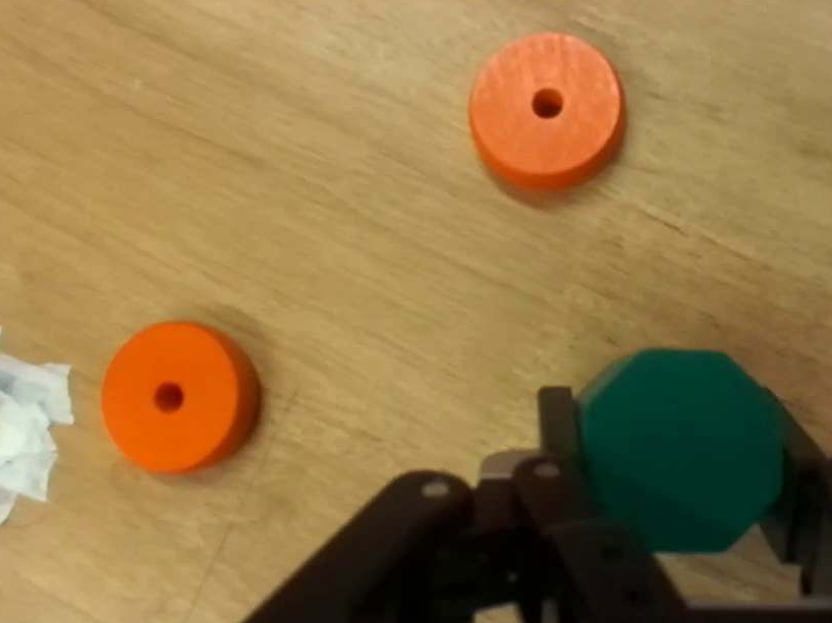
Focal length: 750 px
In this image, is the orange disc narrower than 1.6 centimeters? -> no
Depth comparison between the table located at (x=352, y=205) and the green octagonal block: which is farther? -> the table
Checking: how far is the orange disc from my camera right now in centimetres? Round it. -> 18 centimeters
